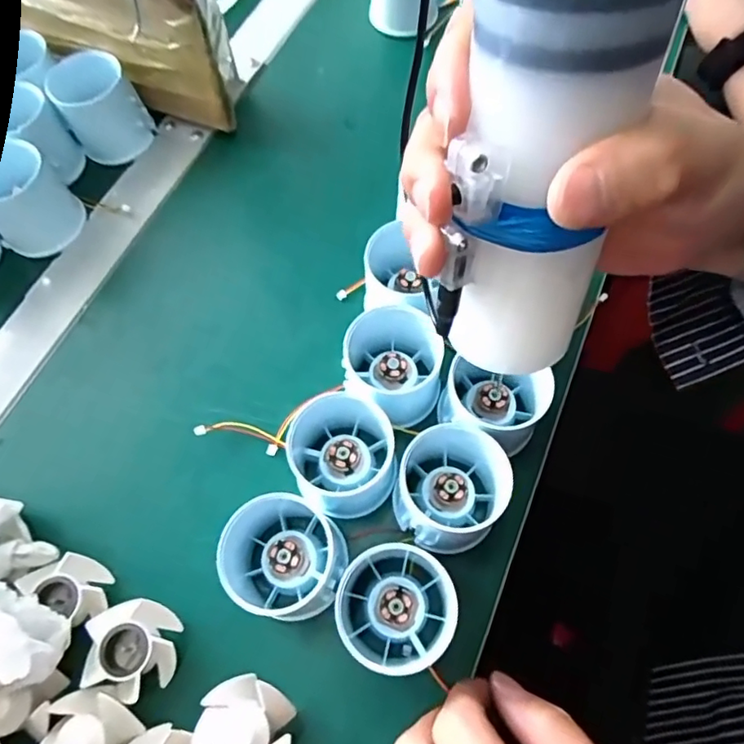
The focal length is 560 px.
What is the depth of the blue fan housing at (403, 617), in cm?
26.9
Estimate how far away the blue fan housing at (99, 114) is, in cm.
39.6
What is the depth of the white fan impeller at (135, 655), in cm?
26.7
